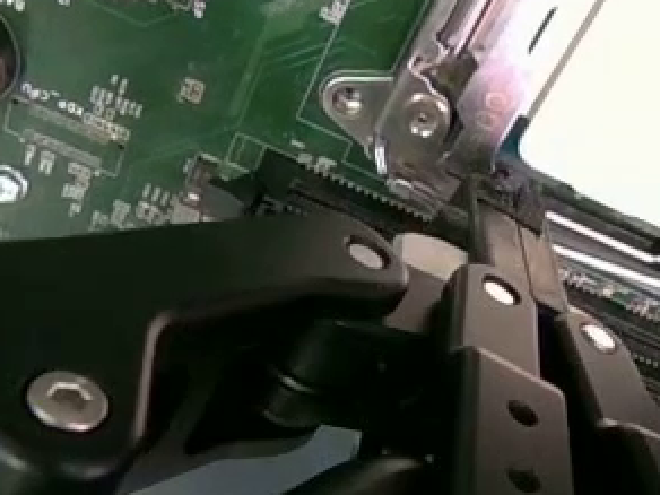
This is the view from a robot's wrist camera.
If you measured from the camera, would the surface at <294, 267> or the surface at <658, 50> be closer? surface at <294, 267>
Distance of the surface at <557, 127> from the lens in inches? 5.8
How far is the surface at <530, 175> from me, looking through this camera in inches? 6.2
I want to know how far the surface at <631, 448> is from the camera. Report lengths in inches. 3.7
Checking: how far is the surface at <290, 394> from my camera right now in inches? 4.3
